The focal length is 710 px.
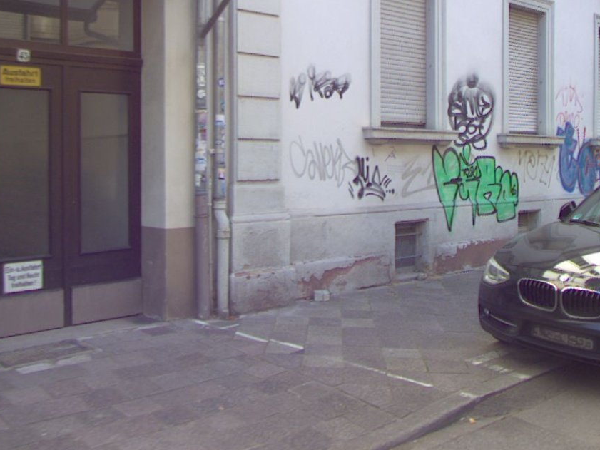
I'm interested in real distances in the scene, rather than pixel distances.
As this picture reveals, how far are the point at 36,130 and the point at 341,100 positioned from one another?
3.35 m

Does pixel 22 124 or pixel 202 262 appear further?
pixel 202 262

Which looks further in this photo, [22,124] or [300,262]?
[300,262]

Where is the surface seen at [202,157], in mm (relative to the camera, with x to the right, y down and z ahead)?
(-898, -595, 6433)

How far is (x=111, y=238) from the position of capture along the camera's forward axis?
7.24 m

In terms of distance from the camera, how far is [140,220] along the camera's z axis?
21.7ft

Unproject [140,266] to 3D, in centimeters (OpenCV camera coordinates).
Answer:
(-150, 37, 662)

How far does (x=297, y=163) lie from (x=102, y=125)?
208 cm

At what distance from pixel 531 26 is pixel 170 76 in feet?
21.6

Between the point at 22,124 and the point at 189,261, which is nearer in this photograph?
the point at 22,124

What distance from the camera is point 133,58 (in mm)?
6372

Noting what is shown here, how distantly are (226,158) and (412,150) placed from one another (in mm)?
2792

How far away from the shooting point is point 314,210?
754cm

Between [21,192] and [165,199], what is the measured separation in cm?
123

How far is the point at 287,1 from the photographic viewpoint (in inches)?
283

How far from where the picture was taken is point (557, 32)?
10.8m

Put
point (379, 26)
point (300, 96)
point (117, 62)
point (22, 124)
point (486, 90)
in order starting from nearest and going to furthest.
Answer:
point (22, 124)
point (117, 62)
point (300, 96)
point (379, 26)
point (486, 90)

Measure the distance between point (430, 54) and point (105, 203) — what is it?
4.43 meters

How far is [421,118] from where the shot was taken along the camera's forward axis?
8.99 meters

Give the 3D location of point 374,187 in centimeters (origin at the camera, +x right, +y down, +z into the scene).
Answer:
(84, -41, 818)

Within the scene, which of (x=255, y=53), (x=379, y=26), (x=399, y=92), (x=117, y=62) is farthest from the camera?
(x=399, y=92)

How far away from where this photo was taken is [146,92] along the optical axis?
6461mm

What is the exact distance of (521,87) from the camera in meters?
10.6
